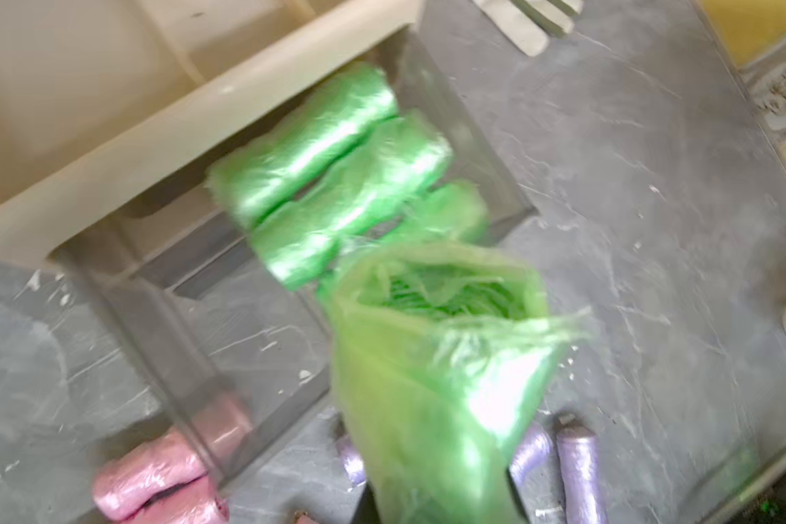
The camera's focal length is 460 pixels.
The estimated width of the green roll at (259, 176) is 3.2 centimetres.
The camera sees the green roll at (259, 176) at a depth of 22.9 centimetres.
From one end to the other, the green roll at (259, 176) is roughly 10.8 centimetres.
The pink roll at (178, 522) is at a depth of 32.2 centimetres.
